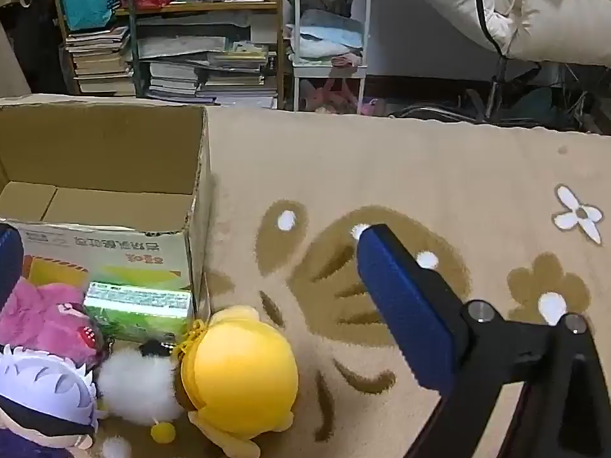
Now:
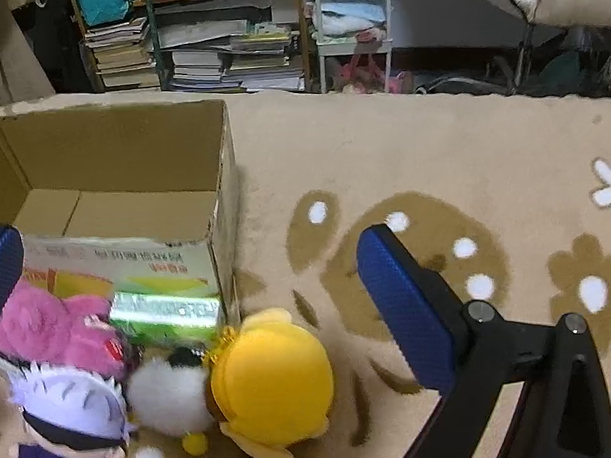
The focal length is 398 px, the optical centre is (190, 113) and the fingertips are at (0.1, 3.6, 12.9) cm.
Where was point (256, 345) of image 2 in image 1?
[226, 338]
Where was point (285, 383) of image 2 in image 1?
[253, 375]
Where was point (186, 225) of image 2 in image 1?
[164, 217]
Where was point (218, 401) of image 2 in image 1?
[187, 390]
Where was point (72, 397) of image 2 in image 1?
[44, 381]
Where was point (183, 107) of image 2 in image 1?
[165, 110]
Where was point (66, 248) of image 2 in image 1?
[46, 234]
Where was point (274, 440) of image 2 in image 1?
[241, 430]
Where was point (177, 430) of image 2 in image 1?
[145, 418]
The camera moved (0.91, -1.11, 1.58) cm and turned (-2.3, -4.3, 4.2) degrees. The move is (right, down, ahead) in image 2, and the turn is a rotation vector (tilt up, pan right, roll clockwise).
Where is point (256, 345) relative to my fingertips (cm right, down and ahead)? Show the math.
In image 1: (226, 338)
Lens distortion: too large to triangulate
Estimated depth ~ 21.8 cm
Right of the camera ~ 4.2 cm
Down from the camera ~ 14.7 cm
From the fingertips = (right, down, depth) - fingertips = (4.2, 14.7, 21.8) - (0.1, 3.6, 12.9) = (4.1, 11.1, 8.9) cm
Is that point where the fingertips would close? no
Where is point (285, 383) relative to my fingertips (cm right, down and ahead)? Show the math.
In image 1: (253, 375)
Lens distortion: too large to triangulate
Estimated depth ~ 19.4 cm
Right of the camera ~ 5.7 cm
Down from the camera ~ 16.3 cm
From the fingertips = (right, down, depth) - fingertips = (5.7, 16.3, 19.4) - (0.1, 3.6, 12.9) = (5.6, 12.7, 6.5) cm
Is that point where the fingertips would close? no
